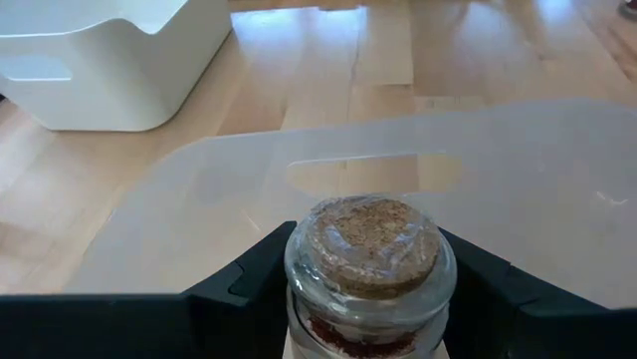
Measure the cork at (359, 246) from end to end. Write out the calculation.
Real size ≈ 2.9 cm
Opposite edges: (311, 243), (437, 253)
Size in pixels = sqrt((437 - 311)^2 + (253 - 243)^2) = 126 px
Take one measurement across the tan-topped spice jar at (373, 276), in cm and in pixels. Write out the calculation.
Real size ≈ 3.9 cm
Opposite edges: (288, 277), (455, 276)
Size in pixels = sqrt((455 - 288)^2 + (277 - 276)^2) = 167 px
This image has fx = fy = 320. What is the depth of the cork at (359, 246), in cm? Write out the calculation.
Depth = focal length * real size / size in pixels = 320 * 2.9 / 126 = 7.4 cm
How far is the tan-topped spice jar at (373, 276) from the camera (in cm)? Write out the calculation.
Depth = focal length * real size / size in pixels = 320 * 3.9 / 167 = 7.5 cm
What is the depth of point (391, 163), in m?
0.184
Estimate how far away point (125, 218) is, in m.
0.183
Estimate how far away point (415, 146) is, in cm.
18.9
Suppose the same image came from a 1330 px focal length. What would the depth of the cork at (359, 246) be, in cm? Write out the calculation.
Depth = focal length * real size / size in pixels = 1330 * 2.9 / 126 = 30.6 cm
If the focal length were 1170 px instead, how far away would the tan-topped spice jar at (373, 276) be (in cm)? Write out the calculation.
Depth = focal length * real size / size in pixels = 1170 * 3.9 / 167 = 27.3 cm
